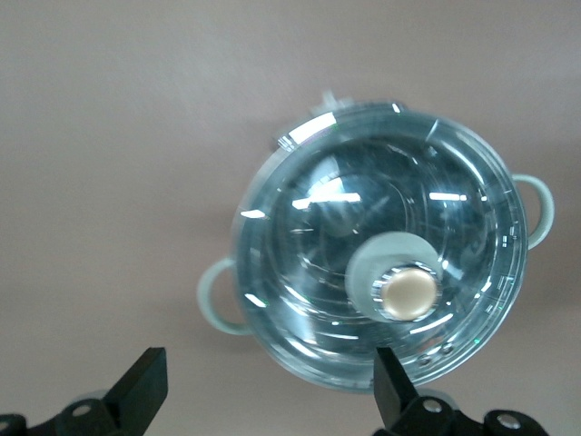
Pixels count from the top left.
Estimate the true distance between point 554,28 and point 85,308.
Answer:
62.5 cm.
Say the depth of point 528,315.
Answer:
47.3 cm.
Give a pixel on the pot, and its distance along the optical axis in centimetres.
Answer:
386,263, 24.7 cm
